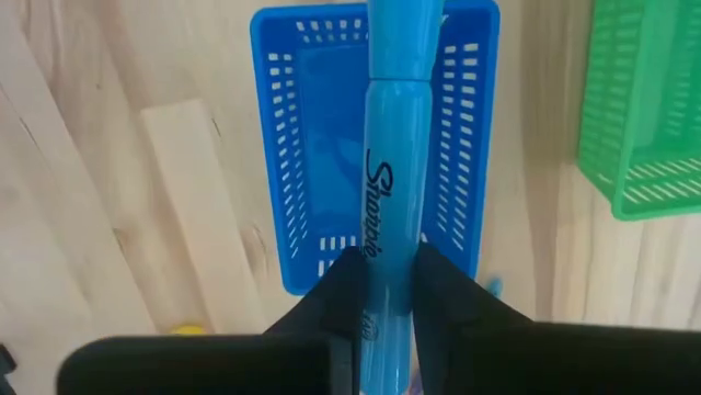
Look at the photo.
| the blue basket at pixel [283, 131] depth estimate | 7.7 inches. |
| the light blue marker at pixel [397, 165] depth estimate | 3.2 inches. |
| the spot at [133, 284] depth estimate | 11.0 inches. |
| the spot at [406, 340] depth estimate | 3.7 inches. |
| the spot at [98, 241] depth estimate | 10.4 inches. |
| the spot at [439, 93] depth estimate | 8.7 inches. |
